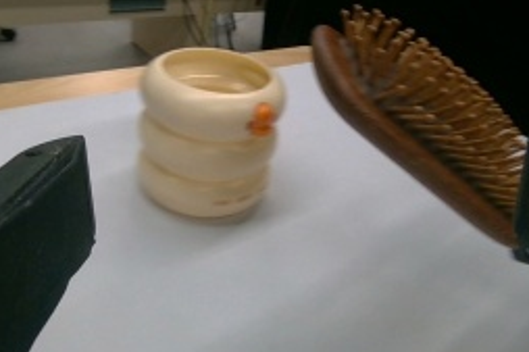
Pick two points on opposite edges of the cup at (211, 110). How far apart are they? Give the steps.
True span ~ 12.7 cm
Endpoints: (206, 217), (214, 49)
Span in pixels = sqrt((214 - 206)**2 + (217 - 49)**2) = 168 px
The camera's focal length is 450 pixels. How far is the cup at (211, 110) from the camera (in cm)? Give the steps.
Distance from the camera = focal length * true span / span in pixels = 450 * 12.7 / 168 = 34.0 cm
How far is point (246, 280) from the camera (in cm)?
28.5
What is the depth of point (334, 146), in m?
0.45
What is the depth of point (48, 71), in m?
1.82
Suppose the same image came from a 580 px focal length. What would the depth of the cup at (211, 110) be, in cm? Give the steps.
Distance from the camera = focal length * true span / span in pixels = 580 * 12.7 / 168 = 43.8 cm
